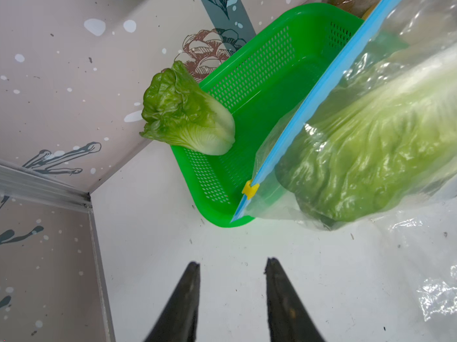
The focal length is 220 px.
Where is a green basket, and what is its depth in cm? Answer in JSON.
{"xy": [268, 76], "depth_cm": 47.9}
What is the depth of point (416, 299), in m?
0.275
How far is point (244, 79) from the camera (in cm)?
46.1
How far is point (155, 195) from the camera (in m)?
0.496
